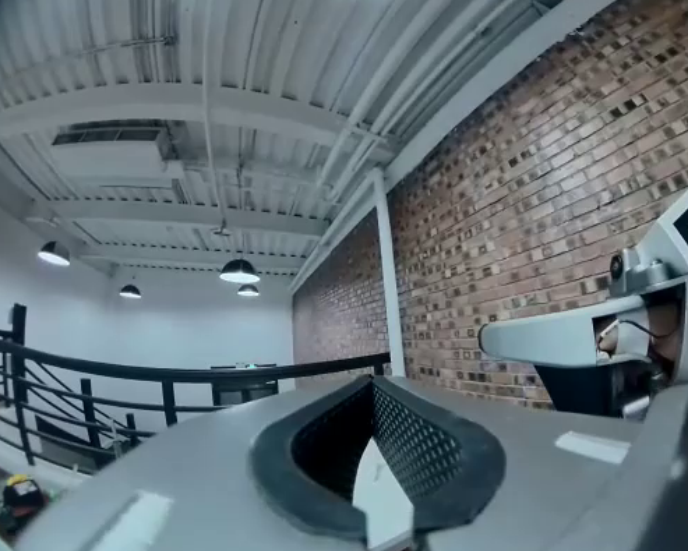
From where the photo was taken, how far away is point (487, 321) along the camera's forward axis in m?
0.918

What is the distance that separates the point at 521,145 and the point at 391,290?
119.2 centimetres

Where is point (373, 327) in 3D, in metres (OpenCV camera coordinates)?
(0.281, 0.508, 2.018)

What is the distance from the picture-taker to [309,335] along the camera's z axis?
4.500 metres

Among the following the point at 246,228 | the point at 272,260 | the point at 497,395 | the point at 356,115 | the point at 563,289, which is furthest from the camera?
the point at 272,260

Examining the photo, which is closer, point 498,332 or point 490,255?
point 498,332

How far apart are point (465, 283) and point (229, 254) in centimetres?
503.5

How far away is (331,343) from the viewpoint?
3.139 m

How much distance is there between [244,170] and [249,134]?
0.366 meters

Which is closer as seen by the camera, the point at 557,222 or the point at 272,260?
the point at 557,222

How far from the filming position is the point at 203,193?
2627mm

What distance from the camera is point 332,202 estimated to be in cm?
238.2

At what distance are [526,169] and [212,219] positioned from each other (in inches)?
139.12

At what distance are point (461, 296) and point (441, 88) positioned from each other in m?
1.728

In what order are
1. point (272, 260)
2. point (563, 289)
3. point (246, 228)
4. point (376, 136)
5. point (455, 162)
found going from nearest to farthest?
point (563, 289) < point (455, 162) < point (376, 136) < point (246, 228) < point (272, 260)

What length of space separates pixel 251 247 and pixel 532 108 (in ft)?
16.423

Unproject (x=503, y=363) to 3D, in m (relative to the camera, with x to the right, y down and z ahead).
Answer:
(0.761, 0.436, 0.810)

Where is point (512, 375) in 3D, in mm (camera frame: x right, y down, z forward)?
(781, 484, 752)

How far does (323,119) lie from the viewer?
1553 millimetres

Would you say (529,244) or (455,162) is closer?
(529,244)

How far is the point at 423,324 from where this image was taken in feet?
4.478

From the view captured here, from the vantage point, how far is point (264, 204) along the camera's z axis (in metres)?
3.056

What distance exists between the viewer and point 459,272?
1.108 metres
